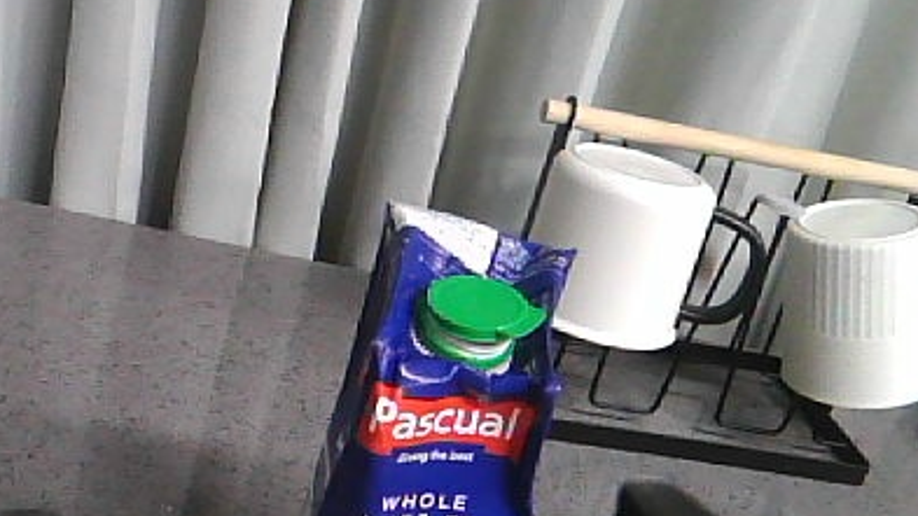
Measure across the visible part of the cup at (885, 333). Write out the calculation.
Real size ≈ 11.4 cm
Endpoints: (883, 406), (890, 201)
Apparent size = sqrt((890 - 883)^2 + (406 - 201)^2) = 205 px
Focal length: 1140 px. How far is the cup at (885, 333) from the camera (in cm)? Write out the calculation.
Distance = focal length * real size / apparent size = 1140 * 11.4 / 205 = 63.4 cm
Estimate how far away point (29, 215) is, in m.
0.755
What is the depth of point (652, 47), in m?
0.768
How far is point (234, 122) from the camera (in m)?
0.755
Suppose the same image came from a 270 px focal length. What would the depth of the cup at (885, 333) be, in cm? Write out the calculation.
Distance = focal length * real size / apparent size = 270 * 11.4 / 205 = 15.0 cm
